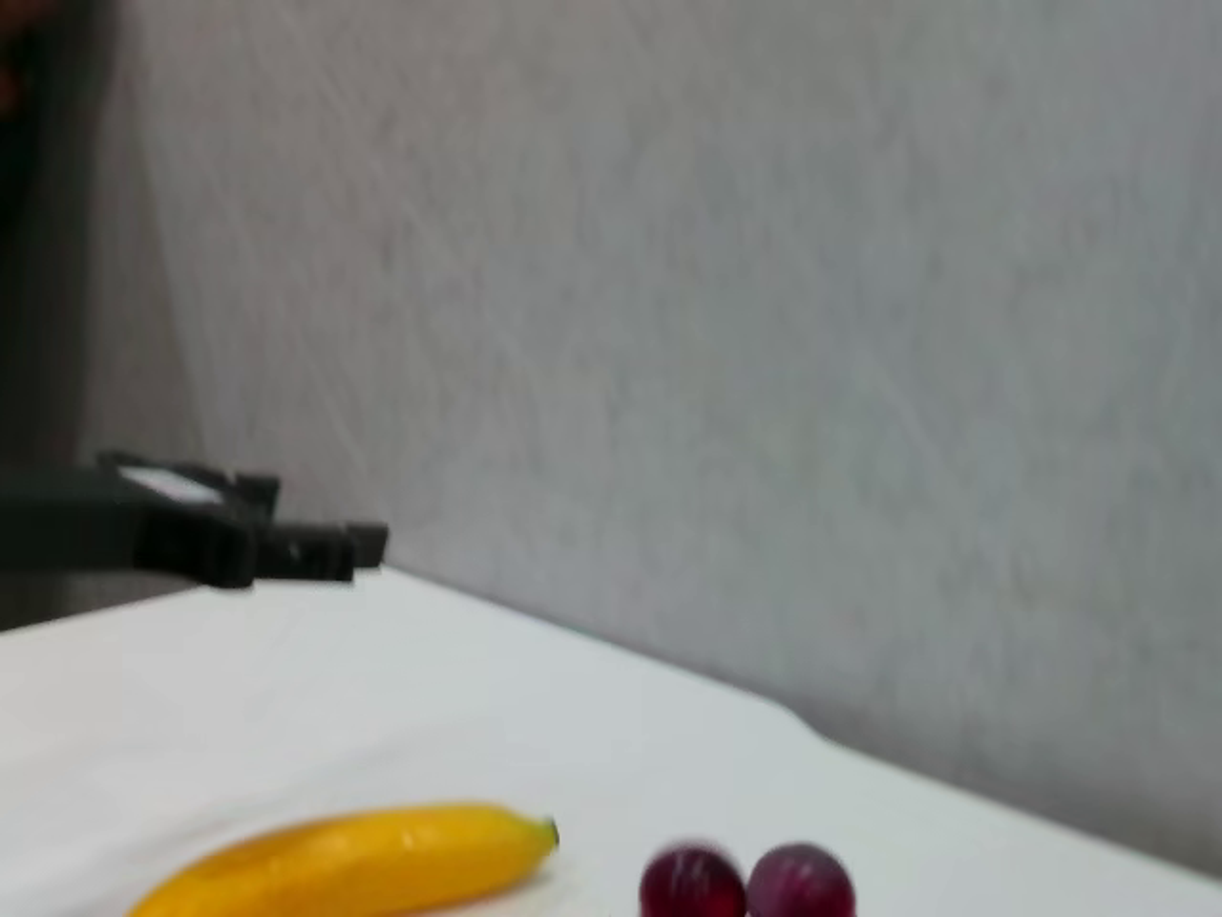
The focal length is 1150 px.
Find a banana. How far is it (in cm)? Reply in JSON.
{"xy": [354, 860], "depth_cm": 44.0}
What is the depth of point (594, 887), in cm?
47.6
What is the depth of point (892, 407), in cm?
61.4
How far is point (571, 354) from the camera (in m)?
0.754
